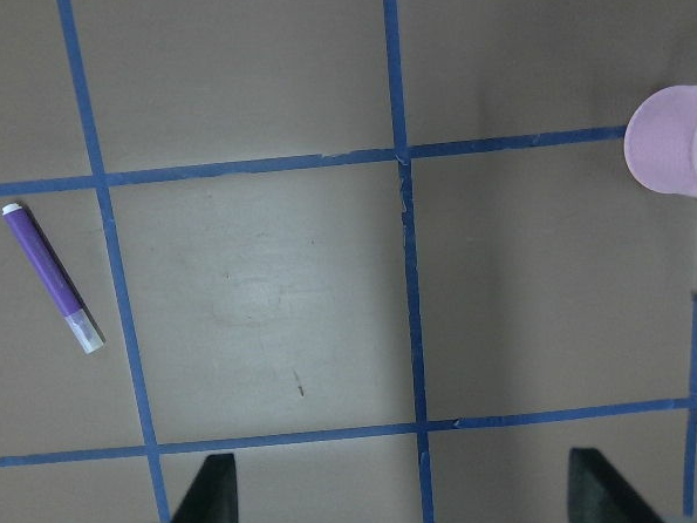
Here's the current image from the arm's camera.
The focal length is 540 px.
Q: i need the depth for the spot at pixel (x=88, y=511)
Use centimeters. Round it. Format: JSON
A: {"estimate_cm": 50}
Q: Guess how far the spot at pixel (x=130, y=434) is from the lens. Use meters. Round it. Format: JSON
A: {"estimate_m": 0.49}
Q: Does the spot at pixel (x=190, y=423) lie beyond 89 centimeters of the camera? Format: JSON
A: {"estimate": false}
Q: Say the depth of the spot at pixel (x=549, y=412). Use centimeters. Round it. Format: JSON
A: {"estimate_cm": 48}
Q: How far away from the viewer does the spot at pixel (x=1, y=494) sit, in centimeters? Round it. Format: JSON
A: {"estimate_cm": 50}
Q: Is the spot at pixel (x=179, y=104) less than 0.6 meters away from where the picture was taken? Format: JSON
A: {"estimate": true}
